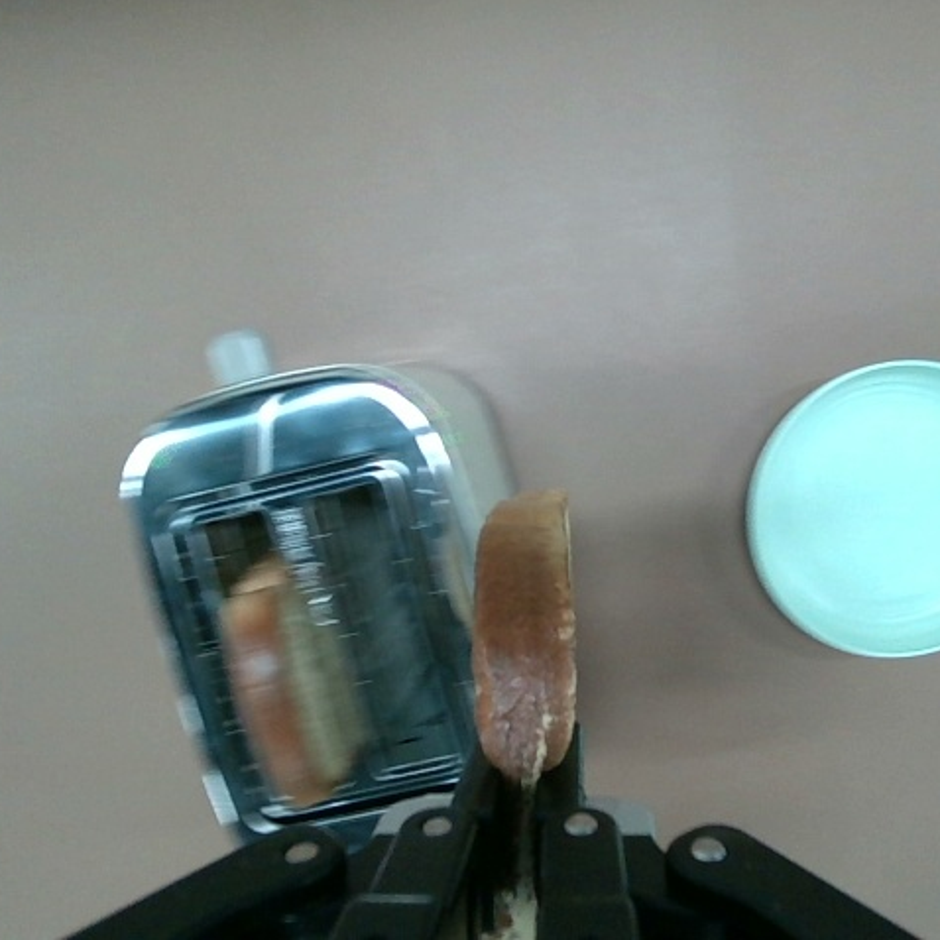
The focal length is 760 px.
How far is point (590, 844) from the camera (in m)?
0.112
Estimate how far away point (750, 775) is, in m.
0.553
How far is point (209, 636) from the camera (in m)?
0.354
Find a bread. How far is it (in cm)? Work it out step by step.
Position in the image: (526, 624)
Opposite edges: (474, 638), (575, 638)
Size in the image = 575 - 474 = 101 px
Actual size ≈ 1.9 cm
Distance = focal length * actual size / size in the image = 760 * 1.9 / 101 = 14.3 cm
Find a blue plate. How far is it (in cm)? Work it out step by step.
Position in the image: (903, 496)
Opposite edges: (901, 362), (901, 655)
Size in the image = 655 - 362 = 293 px
Actual size ≈ 19.8 cm
Distance = focal length * actual size / size in the image = 760 * 19.8 / 293 = 51.4 cm
